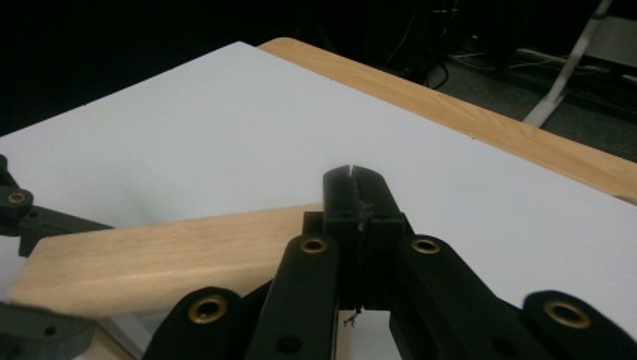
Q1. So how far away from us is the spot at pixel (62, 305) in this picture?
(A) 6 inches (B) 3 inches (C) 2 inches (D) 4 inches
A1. D

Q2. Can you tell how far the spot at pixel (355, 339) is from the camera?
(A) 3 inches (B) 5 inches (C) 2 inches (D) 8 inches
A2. D

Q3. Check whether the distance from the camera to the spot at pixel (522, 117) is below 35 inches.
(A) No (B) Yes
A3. A

